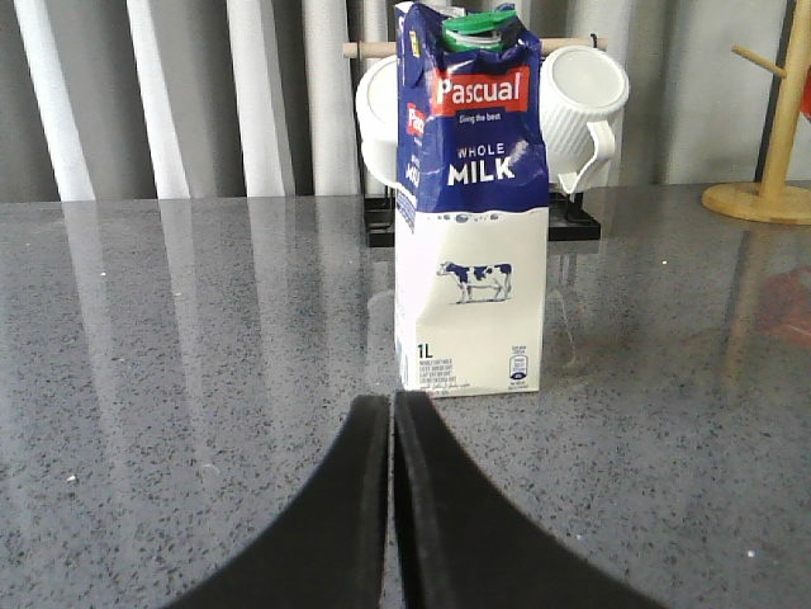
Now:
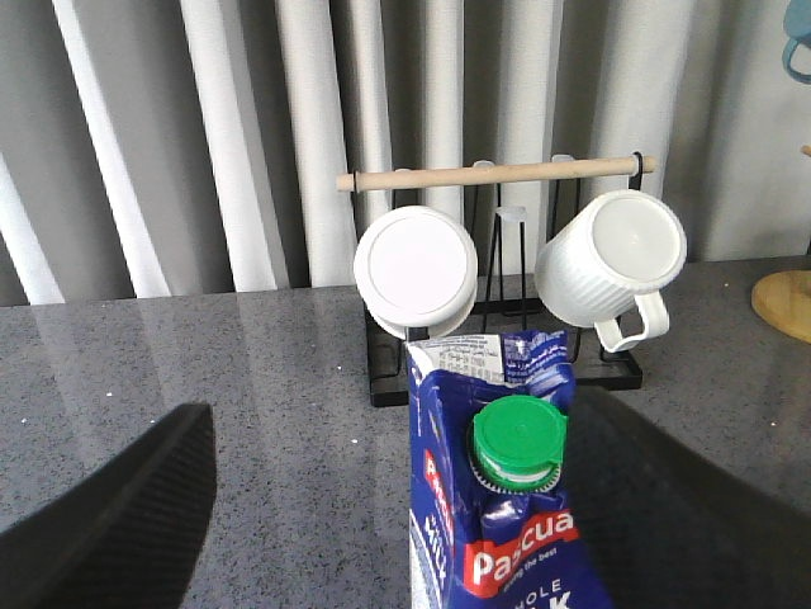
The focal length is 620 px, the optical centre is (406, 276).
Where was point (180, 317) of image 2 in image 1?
[198, 208]
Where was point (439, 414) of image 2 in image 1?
[416, 19]
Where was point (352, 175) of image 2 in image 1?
[356, 43]
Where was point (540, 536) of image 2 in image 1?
[487, 97]
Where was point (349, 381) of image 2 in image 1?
[347, 236]
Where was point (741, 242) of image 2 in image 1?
[696, 168]
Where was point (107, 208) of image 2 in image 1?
[139, 115]
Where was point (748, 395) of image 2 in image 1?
[692, 241]
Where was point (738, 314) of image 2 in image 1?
[689, 206]
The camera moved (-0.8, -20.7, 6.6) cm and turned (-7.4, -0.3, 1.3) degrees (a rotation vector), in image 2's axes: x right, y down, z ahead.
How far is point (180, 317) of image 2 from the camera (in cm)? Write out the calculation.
In image 1: (198, 208)
Lens distortion: small
Corrected for the turn = (198, 208) rotated by (7.4, 0.3, -1.3) degrees = (195, 130)
Shift in y = 130 − 317 = -187 px
Pixels from centre = 130 − 276 = -146 px
Depth = (focal length × move down − pixels from centre × move ahead) / shift = (620 × (-20.7) − (-146) × 6.6) / (-187) = (-12834 − (-963.6)) / (-187) = -11870.4 / (-187) = 63.5 cm
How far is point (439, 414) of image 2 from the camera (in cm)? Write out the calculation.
In image 1: (416, 19)
Lens distortion: small
Corrected for the turn = (416, 19) rotated by (7.4, 0.3, -1.3) degrees = (413, -81)
Shift in y = -81 − 414 = -495 px
Pixels from centre = -81 − 276 = -357 px
Depth = (focal length × move down − pixels from centre × move ahead) / shift = (620 × (-20.7) − (-357) × 6.6) / (-495) = (-12834 − (-2356.2)) / (-495) = -10477.8 / (-495) = 21.2 cm
